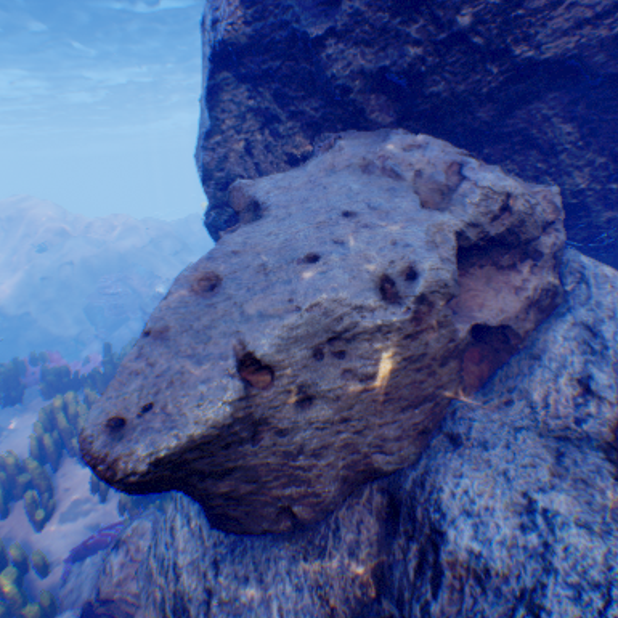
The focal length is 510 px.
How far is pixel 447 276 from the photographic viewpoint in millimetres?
3420

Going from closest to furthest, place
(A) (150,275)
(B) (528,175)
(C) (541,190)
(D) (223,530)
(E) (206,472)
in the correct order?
(E) (206,472) < (D) (223,530) < (C) (541,190) < (B) (528,175) < (A) (150,275)

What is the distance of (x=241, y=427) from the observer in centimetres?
300

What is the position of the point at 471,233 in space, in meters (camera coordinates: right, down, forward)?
(1.22, -0.59, 3.81)

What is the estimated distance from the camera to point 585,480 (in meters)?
3.02

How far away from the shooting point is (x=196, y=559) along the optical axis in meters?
3.58

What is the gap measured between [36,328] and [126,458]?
61.0 ft

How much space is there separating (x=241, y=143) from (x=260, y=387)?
10.2 ft

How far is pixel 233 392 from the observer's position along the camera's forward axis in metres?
2.94

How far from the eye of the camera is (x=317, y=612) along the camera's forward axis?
10.5ft

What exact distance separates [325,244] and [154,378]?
137cm

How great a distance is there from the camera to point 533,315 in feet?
14.1

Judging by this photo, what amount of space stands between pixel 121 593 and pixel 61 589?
1.29 metres

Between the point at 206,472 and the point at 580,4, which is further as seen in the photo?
the point at 580,4

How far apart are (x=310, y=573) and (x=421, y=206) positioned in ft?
8.22

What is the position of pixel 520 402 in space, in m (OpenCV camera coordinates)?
(1.47, 0.61, 3.68)

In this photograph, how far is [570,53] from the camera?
3987 millimetres

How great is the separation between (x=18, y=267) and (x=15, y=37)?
10290 millimetres

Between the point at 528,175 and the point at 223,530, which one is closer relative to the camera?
the point at 223,530

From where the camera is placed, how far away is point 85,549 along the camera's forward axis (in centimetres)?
673

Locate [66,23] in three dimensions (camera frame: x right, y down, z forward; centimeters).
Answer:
(-1035, -1221, 2041)

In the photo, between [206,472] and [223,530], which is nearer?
[206,472]

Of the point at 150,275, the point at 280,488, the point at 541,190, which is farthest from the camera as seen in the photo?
the point at 150,275
